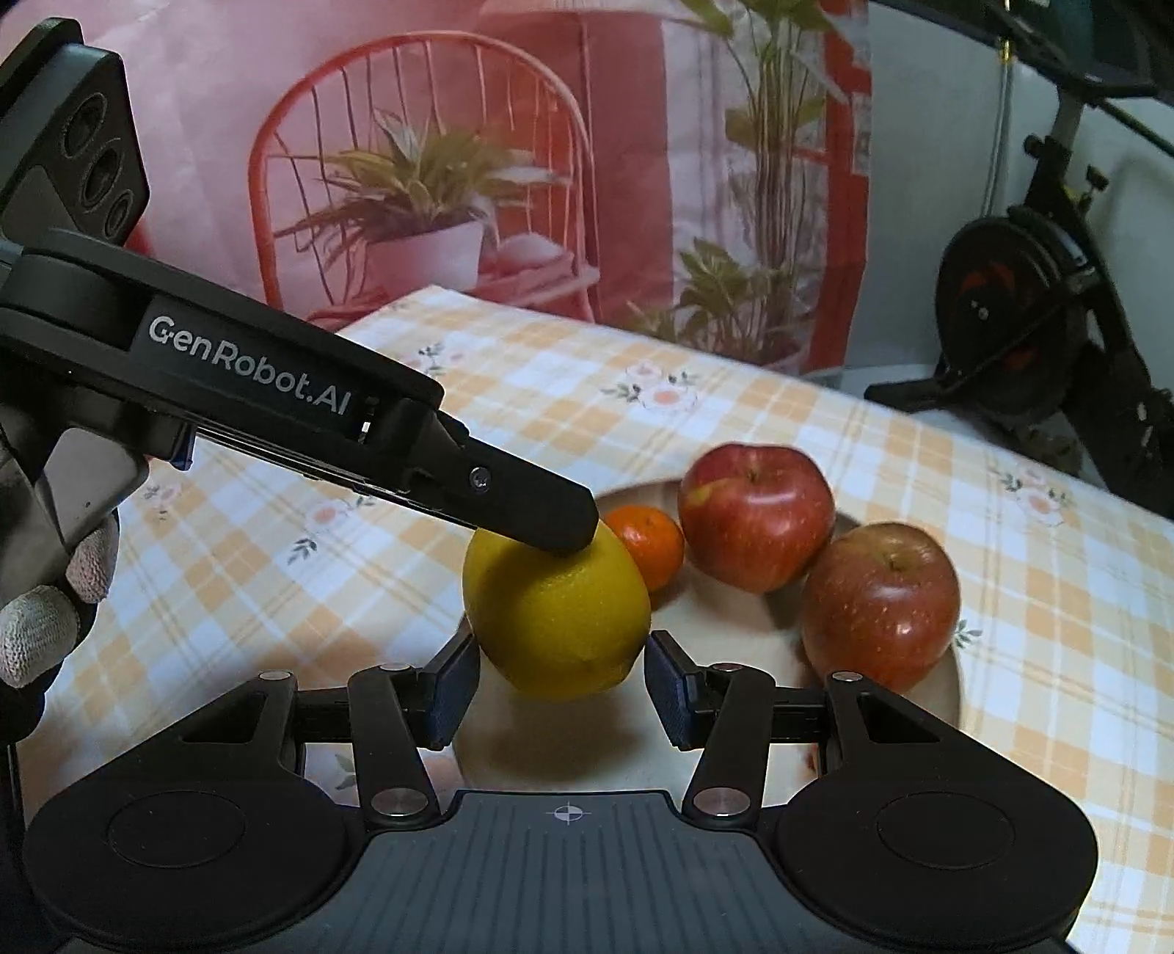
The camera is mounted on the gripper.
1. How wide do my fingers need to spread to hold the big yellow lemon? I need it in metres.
0.047
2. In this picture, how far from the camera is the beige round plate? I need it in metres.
0.190
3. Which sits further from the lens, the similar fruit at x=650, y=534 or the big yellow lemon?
similar fruit
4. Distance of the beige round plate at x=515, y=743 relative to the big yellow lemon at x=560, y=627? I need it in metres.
0.086
